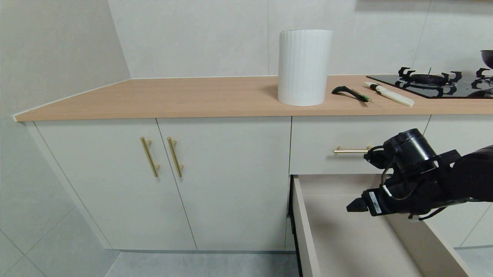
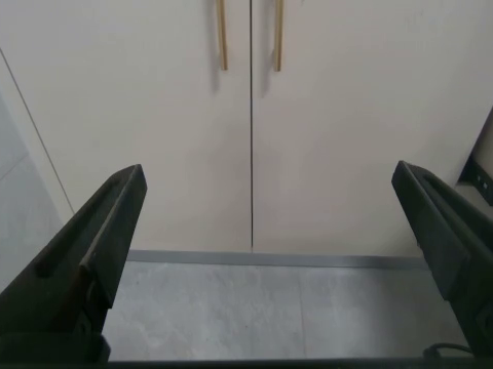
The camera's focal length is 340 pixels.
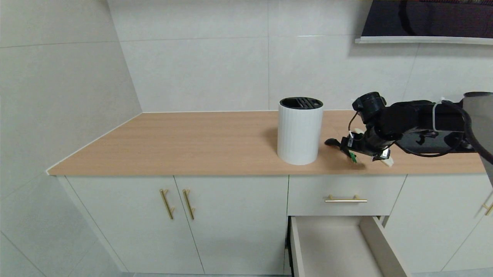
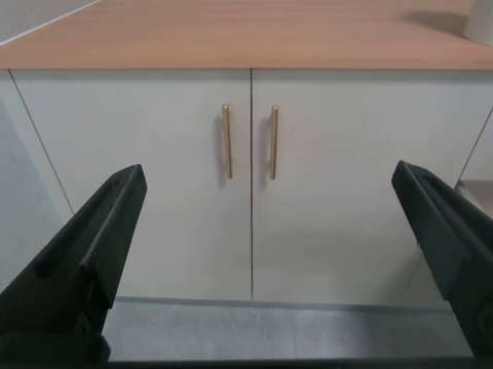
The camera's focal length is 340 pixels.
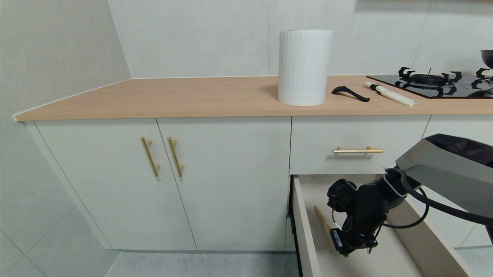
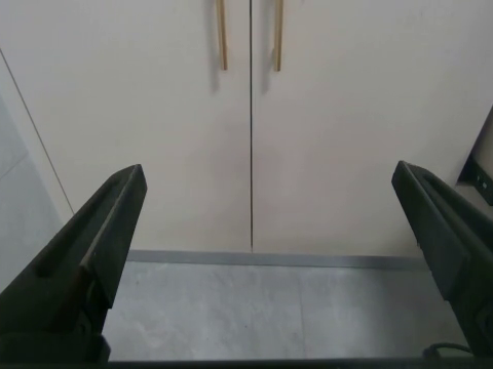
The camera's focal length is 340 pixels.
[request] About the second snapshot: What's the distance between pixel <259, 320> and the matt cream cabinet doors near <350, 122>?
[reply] 0.489m.
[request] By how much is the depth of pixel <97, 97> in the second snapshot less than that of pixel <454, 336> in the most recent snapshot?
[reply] 0.175m.
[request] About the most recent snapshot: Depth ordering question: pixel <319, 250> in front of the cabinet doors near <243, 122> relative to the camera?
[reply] No.
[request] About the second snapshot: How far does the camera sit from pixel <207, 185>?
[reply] 0.676m.
